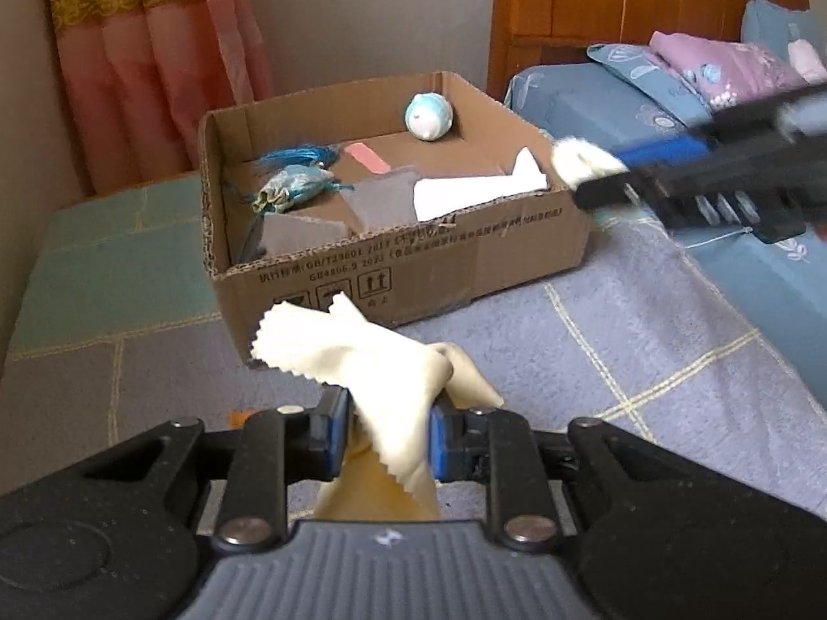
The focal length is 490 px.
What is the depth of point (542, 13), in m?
0.990
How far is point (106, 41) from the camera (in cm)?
53.5
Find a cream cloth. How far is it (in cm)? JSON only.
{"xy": [368, 357], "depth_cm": 13.2}
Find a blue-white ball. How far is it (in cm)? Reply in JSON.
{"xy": [427, 114], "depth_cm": 44.8}
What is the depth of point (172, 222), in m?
0.399
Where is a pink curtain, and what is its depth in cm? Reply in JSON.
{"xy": [147, 19], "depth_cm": 55.1}
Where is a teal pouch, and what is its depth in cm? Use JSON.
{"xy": [293, 188], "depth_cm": 37.3}
